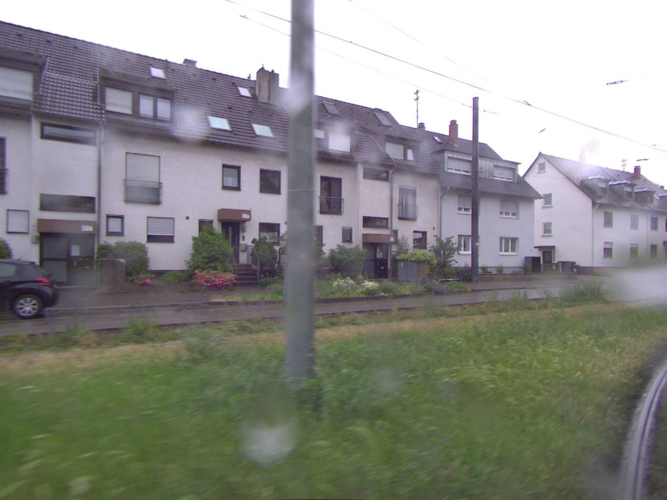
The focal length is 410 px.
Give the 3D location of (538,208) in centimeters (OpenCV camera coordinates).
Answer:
(2067, -399, 4198)

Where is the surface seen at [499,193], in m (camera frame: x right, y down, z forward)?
(12.59, -4.17, 31.59)

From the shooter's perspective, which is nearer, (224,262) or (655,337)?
(655,337)

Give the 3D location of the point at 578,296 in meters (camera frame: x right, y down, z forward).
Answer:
(8.83, 1.60, 15.02)

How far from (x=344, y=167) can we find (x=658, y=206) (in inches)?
1501

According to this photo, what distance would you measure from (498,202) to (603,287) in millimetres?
15983

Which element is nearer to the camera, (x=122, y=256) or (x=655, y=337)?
(x=655, y=337)

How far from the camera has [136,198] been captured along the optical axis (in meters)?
18.6

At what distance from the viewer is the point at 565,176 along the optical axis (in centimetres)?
3970

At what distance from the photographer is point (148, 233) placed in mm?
18828

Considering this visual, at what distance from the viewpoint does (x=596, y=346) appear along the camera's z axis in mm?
5967

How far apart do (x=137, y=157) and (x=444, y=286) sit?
1516cm

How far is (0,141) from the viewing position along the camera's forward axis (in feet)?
53.5

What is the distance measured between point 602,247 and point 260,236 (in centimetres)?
3450

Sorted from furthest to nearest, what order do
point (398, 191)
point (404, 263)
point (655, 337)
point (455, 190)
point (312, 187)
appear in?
point (455, 190) → point (398, 191) → point (404, 263) → point (655, 337) → point (312, 187)

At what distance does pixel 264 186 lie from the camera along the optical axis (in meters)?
25.3

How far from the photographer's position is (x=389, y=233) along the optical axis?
81.2 feet

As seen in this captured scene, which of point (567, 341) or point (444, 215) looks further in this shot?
point (444, 215)

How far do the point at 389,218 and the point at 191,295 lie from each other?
14.1 metres

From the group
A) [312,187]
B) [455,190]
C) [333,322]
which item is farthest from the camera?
[455,190]

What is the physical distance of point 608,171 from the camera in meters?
46.9

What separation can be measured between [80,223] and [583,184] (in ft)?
133

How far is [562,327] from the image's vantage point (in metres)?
7.19
